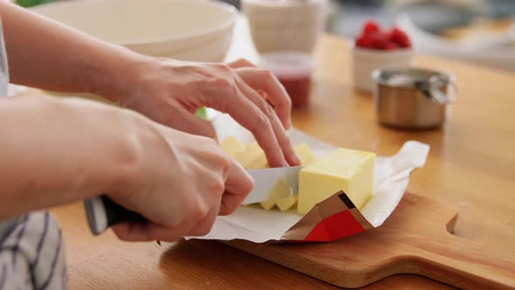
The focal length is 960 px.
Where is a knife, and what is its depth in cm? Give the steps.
Position in the image: (260, 192)
Edges: (87, 218), (297, 180)
Size in the image = sqrt((297 - 87)^2 + (218 - 180)^2) = 213 px
True size ≈ 20.1 cm
Depth = focal length * true size / size in the image = 960 * 20.1 / 213 = 90.6 cm
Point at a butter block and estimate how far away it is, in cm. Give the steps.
Position in the image: (337, 178)
Edges: (298, 191), (374, 165)
Size in the image = sqrt((374 - 298)^2 + (191 - 165)^2) = 80 px
True size ≈ 7.7 cm
Depth = focal length * true size / size in the image = 960 * 7.7 / 80 = 92.4 cm
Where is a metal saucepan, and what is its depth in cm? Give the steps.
Position in the image: (413, 97)
Edges: (375, 96), (456, 97)
Size in the image = sqrt((456 - 375)^2 + (97 - 96)^2) = 81 px
True size ≈ 9.7 cm
Depth = focal length * true size / size in the image = 960 * 9.7 / 81 = 115.0 cm
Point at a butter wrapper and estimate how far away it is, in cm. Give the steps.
Position in the image: (329, 209)
Edges: (186, 237), (423, 163)
Size in the image = sqrt((423 - 186)^2 + (237 - 163)^2) = 248 px
True size ≈ 23.7 cm
Depth = focal length * true size / size in the image = 960 * 23.7 / 248 = 91.7 cm
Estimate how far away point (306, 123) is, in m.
1.195
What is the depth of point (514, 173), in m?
1.046
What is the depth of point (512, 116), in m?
1.221
